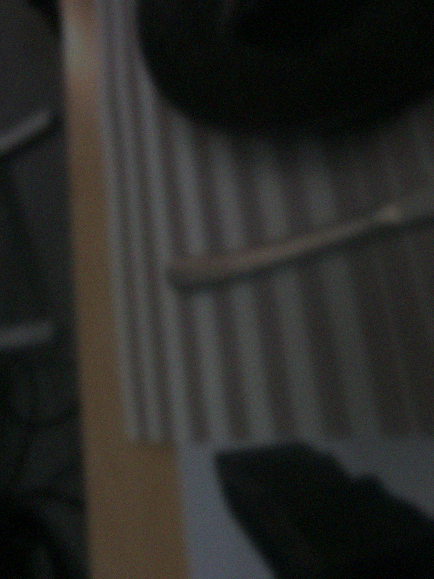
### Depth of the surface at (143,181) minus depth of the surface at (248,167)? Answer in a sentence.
The difference in camera distance, the surface at (143,181) minus the surface at (248,167), is 4.1 cm.

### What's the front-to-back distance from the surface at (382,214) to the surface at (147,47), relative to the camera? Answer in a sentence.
The surface at (147,47) sits deeper in the scene than the surface at (382,214), by 5.4 cm.

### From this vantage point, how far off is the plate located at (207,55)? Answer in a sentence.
In this image, the depth of the plate located at (207,55) is roughly 19.7 cm.

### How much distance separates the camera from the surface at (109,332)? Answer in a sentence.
The photo places the surface at (109,332) at a depth of 25.6 cm.

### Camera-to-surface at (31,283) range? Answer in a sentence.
Seen from the camera, the surface at (31,283) lies at a depth of 135.3 cm.

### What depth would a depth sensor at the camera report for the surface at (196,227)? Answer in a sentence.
The surface at (196,227) has a depth from the camera of 20.9 cm.

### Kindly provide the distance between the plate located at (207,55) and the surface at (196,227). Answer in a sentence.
As the crow flies, the plate located at (207,55) to the surface at (196,227) is 8.6 cm.

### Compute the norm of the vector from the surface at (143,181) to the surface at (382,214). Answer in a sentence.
The straight-line distance between the surface at (143,181) and the surface at (382,214) is 14.1 cm.

